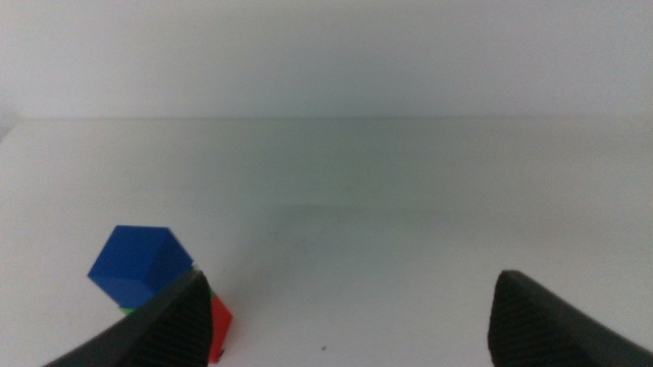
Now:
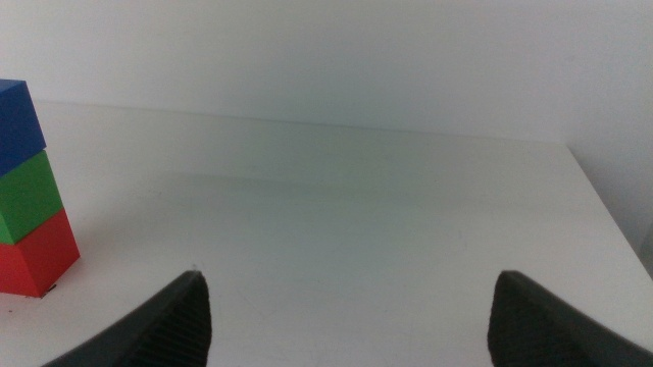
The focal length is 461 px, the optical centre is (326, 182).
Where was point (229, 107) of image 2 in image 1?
[315, 107]
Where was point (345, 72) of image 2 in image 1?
[428, 65]
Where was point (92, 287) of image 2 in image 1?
[252, 351]
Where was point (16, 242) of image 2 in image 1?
hidden
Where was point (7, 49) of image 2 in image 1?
[105, 79]
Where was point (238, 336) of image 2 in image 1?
out of view
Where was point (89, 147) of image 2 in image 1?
[204, 179]
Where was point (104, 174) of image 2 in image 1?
[226, 214]
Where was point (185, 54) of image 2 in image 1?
[266, 67]
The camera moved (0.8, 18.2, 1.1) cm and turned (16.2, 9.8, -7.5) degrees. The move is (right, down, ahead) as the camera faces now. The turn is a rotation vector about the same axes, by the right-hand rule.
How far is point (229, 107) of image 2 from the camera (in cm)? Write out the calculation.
Match in image 1: (315, 107)
Lens distortion: small
Corrected for the turn = (315, 107) rotated by (-16.2, -9.8, 7.5) degrees = (236, 232)
Shift in y = 232 − 107 = 125 px
Pixels from centre = 232 − 182 = 50 px
Depth = (focal length × move down − pixels from centre × move ahead) / shift = (461 × 18.2 − 50 × 1.1) / 125 = (8390.2 − 55) / 125 = 8335.2 / 125 = 66.7 cm
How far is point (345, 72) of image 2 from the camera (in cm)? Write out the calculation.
Match in image 1: (428, 65)
Lens distortion: small
Corrected for the turn = (428, 65) rotated by (-16.2, -9.8, 7.5) degrees = (351, 207)
Shift in y = 207 − 72 = 135 px
Pixels from centre = 207 − 182 = 25 px
Depth = (focal length × move down − pixels from centre × move ahead) / shift = (461 × 18.2 − 25 × 1.1) / 135 = (8390.2 − 27.5) / 135 = 8362.7 / 135 = 61.9 cm
